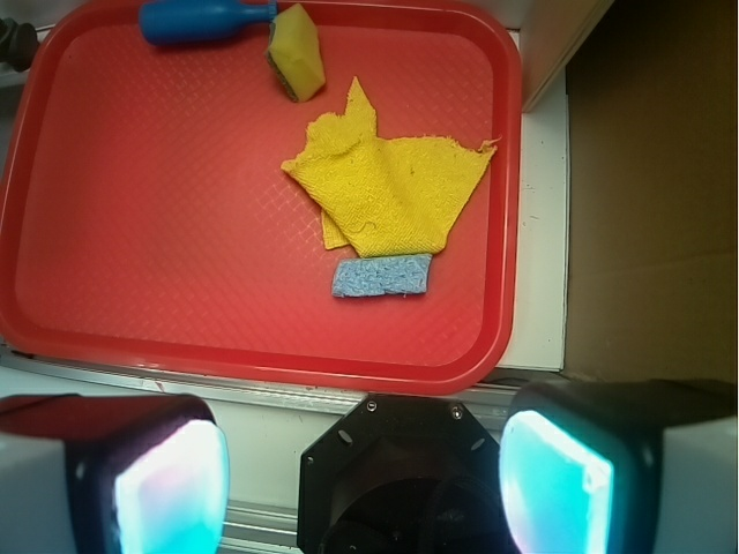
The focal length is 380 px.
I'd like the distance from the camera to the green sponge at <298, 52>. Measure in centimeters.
26
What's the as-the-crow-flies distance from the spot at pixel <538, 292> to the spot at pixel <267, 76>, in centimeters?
27
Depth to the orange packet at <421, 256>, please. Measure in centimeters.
orange packet not found
